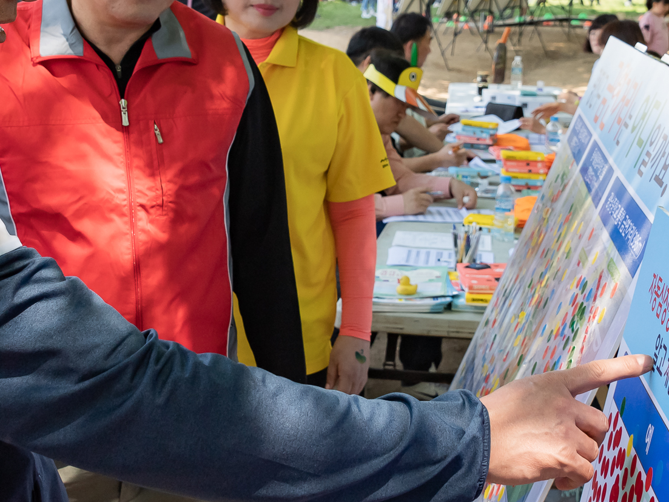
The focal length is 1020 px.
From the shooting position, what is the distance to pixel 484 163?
5.74 metres

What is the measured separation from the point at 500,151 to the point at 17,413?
491cm

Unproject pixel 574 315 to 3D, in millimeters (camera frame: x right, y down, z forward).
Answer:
(409, 108, 1774)

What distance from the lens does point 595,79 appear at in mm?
2662

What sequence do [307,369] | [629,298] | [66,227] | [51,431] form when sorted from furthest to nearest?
[307,369] → [66,227] → [629,298] → [51,431]

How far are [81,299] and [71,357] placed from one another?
0.18ft

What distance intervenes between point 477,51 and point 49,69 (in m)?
16.1

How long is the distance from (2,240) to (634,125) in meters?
1.31

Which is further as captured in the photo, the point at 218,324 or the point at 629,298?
the point at 218,324

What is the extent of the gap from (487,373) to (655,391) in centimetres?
99

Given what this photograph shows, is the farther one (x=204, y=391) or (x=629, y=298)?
(x=629, y=298)

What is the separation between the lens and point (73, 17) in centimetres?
202

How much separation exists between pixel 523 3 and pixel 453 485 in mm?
17752

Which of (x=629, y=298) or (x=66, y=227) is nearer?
(x=629, y=298)

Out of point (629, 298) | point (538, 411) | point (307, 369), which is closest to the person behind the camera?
point (538, 411)

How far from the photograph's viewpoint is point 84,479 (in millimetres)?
2064

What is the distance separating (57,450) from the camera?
3.23 feet

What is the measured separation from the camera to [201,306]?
208cm

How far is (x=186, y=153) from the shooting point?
6.62 ft

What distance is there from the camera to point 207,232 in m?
2.06

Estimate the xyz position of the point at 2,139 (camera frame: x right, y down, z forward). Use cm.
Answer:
(-64, -22, 193)

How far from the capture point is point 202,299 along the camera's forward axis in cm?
207

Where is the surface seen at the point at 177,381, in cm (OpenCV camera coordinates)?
(-15, 13, 100)
